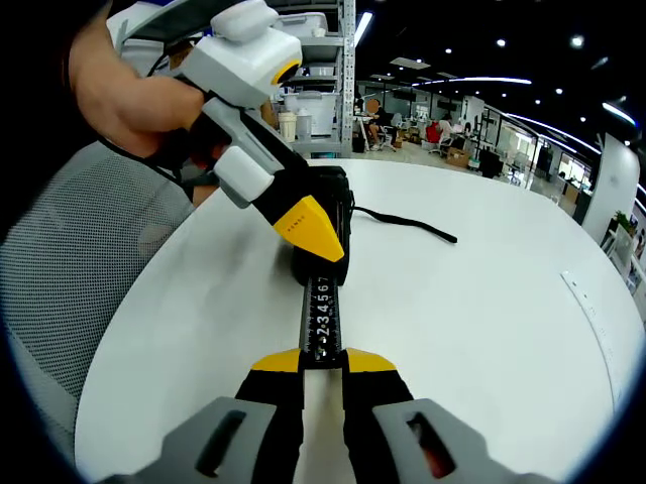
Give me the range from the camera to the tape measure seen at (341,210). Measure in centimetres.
15.4 centimetres

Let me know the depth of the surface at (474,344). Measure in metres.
0.122 metres

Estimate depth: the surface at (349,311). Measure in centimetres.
15.4 centimetres

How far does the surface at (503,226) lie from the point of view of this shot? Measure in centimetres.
26.8 centimetres

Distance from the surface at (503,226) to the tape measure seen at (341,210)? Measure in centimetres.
30.8 centimetres

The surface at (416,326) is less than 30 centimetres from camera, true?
yes

